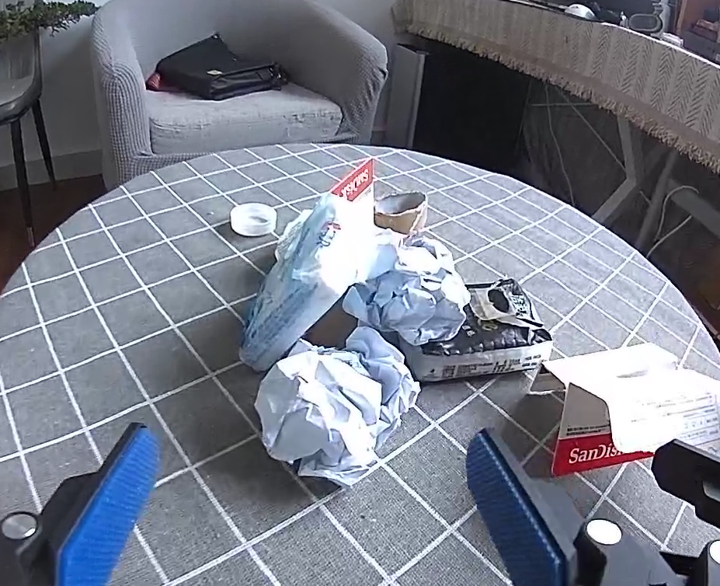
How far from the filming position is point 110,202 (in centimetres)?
33.3

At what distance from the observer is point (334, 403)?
0.561 feet

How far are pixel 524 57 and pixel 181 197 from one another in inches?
41.76

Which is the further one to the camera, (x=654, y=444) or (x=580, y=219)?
(x=580, y=219)

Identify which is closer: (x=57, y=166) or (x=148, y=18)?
(x=148, y=18)

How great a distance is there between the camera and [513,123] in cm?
168.1

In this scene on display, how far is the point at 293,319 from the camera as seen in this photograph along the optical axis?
188 mm

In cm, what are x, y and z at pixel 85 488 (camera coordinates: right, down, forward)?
(-5.4, 3.9, 7.7)

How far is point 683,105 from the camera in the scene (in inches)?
26.87

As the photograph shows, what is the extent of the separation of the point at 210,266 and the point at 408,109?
146.6 cm

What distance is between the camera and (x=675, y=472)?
0.120 meters

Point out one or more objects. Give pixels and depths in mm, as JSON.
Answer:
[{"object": "soft shiny plastic tissue pack", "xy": [297, 287], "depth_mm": 178}, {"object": "matt woven tablecloth", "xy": [233, 566], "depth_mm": 143}, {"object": "glossy black foil packet", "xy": [481, 333], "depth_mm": 227}]

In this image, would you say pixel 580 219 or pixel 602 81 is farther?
pixel 602 81

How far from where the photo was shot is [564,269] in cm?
33.1

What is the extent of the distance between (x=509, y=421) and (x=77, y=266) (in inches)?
10.50

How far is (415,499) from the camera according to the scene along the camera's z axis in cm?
17.6

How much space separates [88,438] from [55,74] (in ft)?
5.259

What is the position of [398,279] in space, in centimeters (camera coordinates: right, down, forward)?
(1.6, -0.6, 19.8)
